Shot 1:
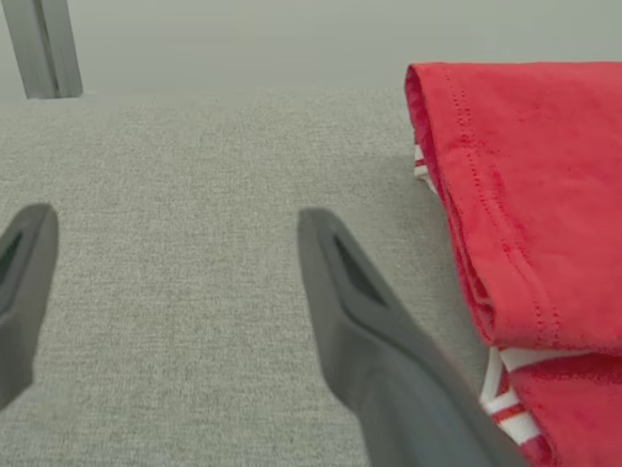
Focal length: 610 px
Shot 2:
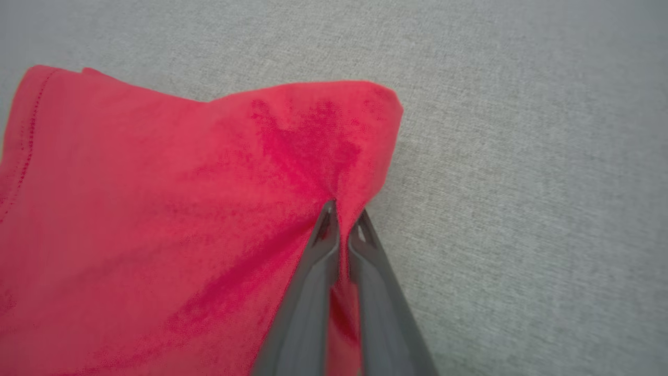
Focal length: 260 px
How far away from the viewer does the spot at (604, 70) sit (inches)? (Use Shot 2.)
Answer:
6.0 inches.
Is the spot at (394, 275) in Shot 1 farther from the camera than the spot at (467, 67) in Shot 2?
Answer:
Yes.
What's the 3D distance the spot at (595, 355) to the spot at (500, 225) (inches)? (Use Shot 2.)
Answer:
2.4 inches.
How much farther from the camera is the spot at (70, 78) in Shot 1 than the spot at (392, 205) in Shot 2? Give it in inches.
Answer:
22.8 inches.
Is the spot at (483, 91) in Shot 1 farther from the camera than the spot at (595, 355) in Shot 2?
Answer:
Yes.
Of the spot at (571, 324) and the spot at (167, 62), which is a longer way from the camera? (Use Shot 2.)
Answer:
The spot at (167, 62).
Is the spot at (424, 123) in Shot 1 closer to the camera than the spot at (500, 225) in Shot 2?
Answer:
No.
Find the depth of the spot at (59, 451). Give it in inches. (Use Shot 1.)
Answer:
7.9 inches.
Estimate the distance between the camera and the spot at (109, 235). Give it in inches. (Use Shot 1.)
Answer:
11.2 inches.
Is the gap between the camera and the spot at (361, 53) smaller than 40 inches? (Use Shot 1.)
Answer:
Yes.
